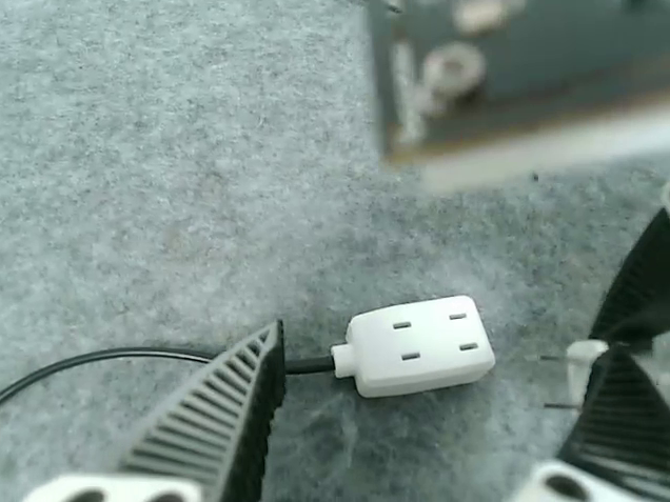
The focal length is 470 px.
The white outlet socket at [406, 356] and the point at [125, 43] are 22.4 cm apart.
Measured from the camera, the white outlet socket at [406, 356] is 16.7 cm away.
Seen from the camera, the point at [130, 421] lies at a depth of 16.1 cm.
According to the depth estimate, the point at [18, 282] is 18.0 cm from the camera.
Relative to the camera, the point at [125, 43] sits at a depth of 25.9 cm.
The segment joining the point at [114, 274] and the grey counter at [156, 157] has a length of 6.2 cm.
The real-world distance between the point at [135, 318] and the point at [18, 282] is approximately 4.7 cm.
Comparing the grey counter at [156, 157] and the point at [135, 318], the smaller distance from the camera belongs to the point at [135, 318].
